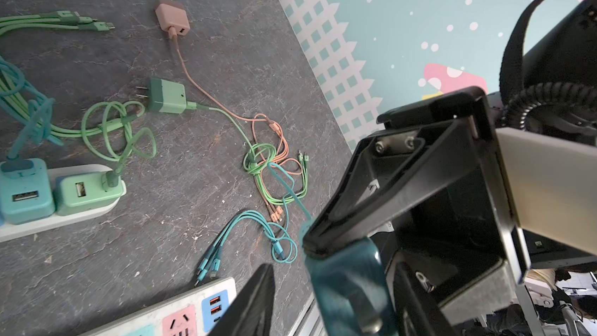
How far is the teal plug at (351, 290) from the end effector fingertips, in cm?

1.3 centimeters

